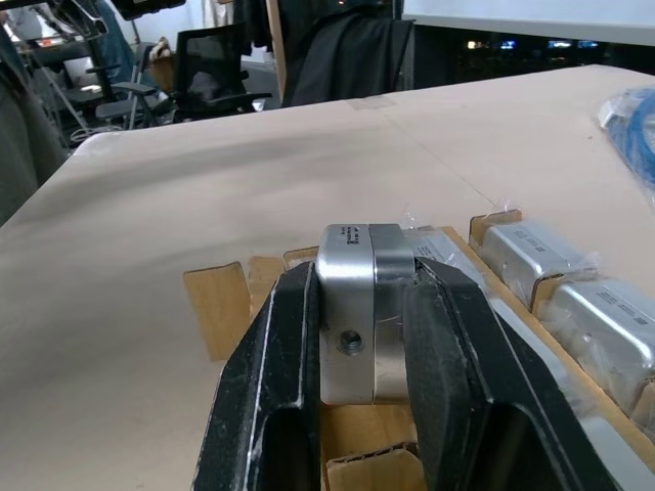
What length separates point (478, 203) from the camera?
30.8cm

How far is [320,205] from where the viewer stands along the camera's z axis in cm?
32.8

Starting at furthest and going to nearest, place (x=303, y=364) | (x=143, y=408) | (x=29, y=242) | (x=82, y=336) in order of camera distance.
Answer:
(x=29, y=242)
(x=82, y=336)
(x=143, y=408)
(x=303, y=364)

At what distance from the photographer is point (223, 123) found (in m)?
0.591

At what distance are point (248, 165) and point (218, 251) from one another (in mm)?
167

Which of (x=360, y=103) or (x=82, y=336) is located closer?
(x=82, y=336)

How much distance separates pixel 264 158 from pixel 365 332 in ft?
1.213

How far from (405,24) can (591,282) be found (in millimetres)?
1228

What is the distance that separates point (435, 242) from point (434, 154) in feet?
0.827

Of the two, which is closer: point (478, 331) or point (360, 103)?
point (478, 331)

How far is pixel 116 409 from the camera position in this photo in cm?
17.5

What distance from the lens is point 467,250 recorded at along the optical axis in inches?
7.40

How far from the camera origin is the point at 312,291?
0.275ft

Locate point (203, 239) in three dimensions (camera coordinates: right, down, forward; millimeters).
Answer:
(-88, -4, 299)

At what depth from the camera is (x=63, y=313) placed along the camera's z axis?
0.240m

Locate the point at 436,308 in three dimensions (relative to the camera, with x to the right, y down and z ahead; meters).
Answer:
(0.021, 0.011, 0.073)

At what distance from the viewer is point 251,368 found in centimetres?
6.4

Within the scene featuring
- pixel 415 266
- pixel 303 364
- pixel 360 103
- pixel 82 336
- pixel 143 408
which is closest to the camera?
pixel 303 364

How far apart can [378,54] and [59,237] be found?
112.2cm

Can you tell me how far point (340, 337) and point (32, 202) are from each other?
0.451 m

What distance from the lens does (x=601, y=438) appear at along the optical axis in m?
0.098

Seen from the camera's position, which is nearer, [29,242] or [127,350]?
[127,350]

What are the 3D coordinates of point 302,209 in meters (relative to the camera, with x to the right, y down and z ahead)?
(-0.016, -0.029, 0.324)
